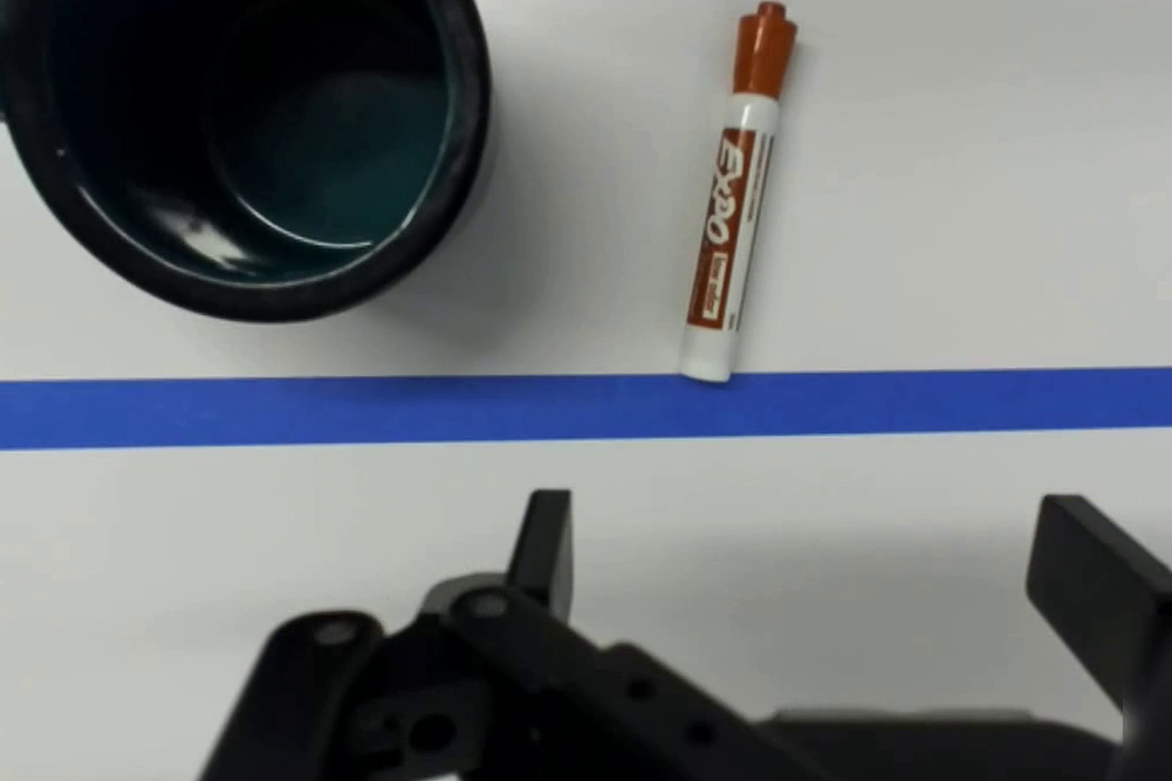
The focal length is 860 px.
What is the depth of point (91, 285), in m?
0.280
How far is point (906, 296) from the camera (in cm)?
30.8
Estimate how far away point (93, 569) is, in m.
0.301
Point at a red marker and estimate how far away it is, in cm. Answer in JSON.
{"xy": [728, 211], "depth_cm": 28.3}
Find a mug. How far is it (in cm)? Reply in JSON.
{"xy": [256, 129], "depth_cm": 25.3}
